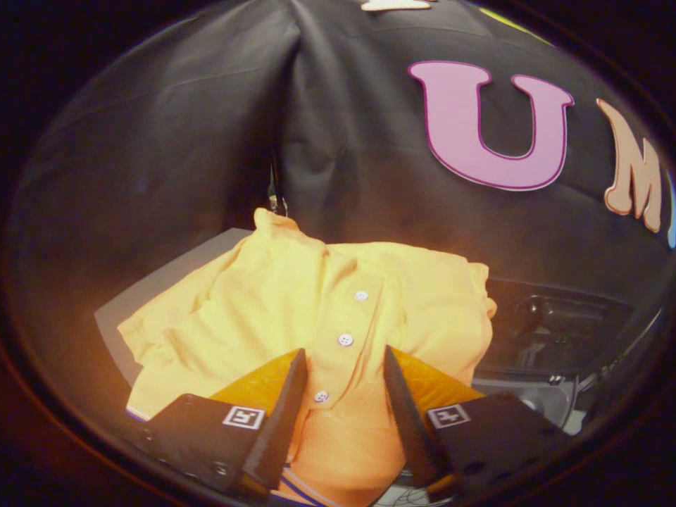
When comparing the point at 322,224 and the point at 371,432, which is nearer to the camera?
the point at 371,432

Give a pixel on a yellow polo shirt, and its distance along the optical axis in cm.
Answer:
[289,303], 17.2 cm

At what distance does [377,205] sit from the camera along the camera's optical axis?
531mm

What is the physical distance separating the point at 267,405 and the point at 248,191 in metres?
0.470

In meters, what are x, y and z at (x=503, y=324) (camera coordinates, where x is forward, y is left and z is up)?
(0.253, -0.235, -0.114)

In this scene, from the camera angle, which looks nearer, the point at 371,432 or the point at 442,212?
the point at 371,432

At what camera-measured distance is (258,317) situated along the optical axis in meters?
0.161

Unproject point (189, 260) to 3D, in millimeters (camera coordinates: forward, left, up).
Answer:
(300, 228, -9)

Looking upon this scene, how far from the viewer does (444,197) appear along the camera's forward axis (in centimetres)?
43.3

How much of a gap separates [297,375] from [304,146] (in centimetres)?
50.3

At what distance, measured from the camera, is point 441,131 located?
1.148ft

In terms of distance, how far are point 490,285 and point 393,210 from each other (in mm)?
328

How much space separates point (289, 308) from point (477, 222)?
0.431 meters

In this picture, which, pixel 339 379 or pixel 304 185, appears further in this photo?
pixel 304 185

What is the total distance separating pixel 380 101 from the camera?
36.5 cm

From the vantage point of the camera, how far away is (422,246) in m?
0.530

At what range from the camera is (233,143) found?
35.6cm

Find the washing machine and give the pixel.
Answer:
(549,324)

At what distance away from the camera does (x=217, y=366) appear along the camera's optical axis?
0.121m
